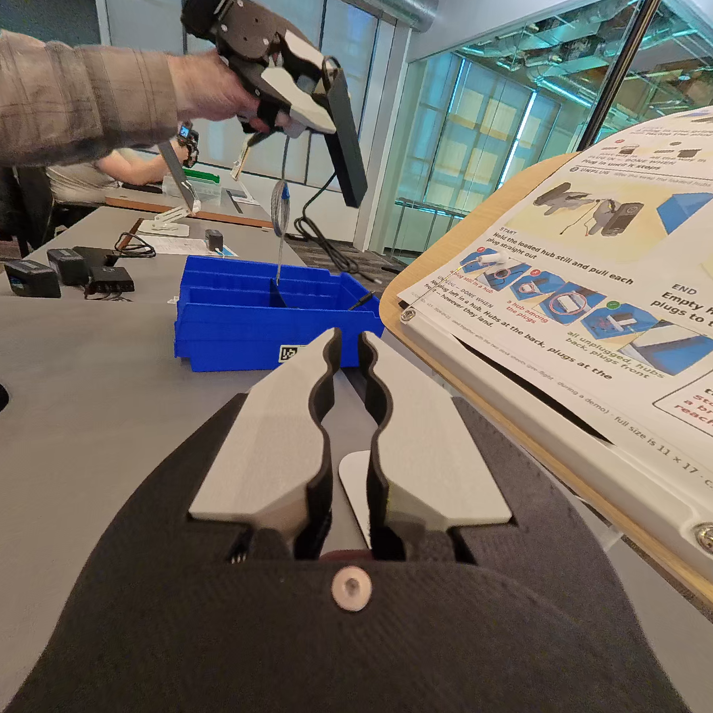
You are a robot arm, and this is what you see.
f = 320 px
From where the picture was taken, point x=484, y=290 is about 254 mm away.
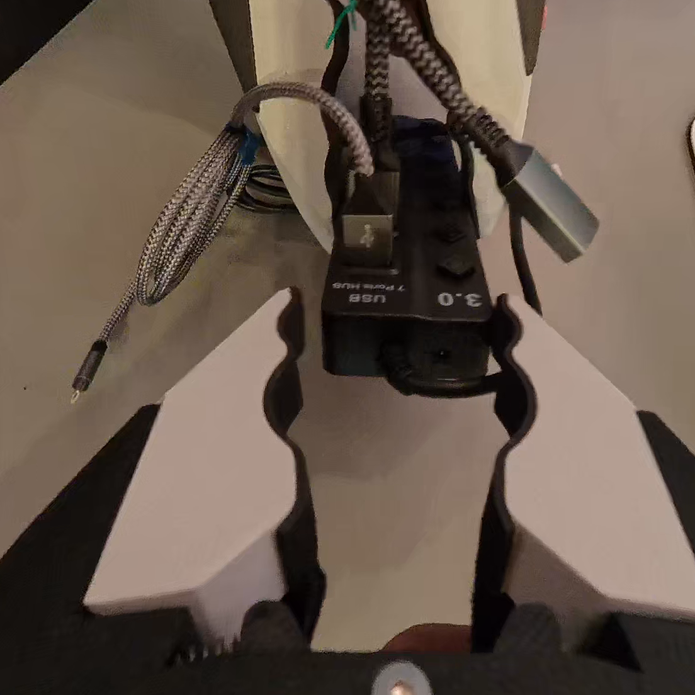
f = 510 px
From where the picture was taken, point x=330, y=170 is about 177 mm away.
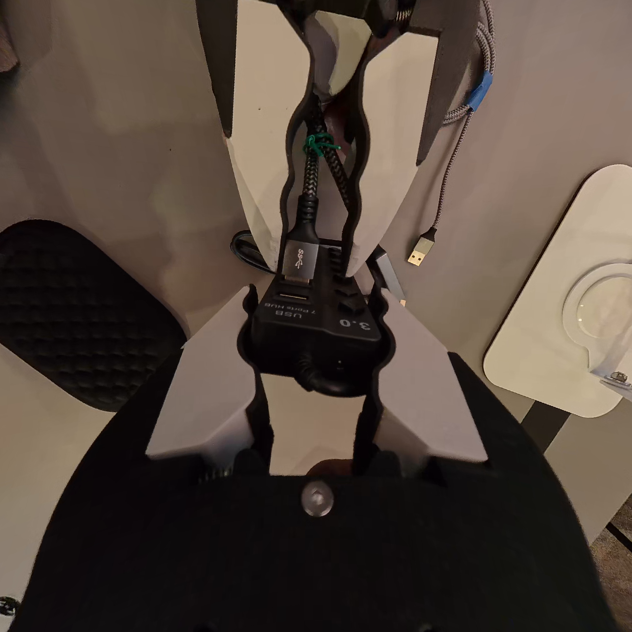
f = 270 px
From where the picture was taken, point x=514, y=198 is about 242 mm away.
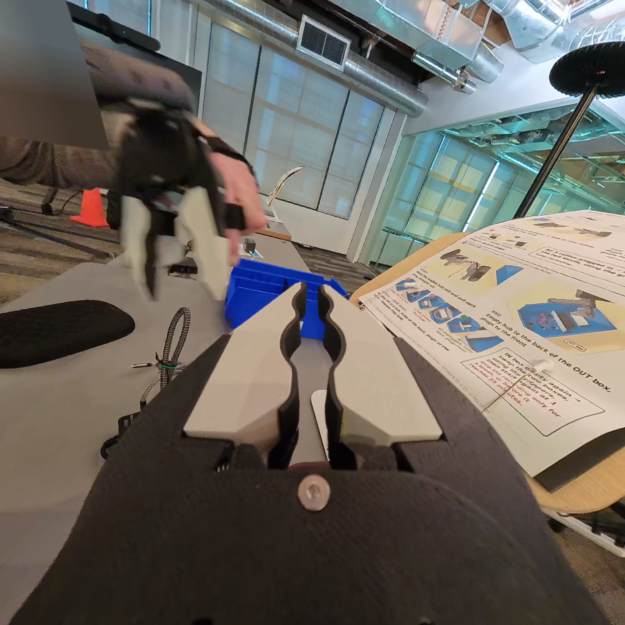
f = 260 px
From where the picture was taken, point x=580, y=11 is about 2005 mm away.
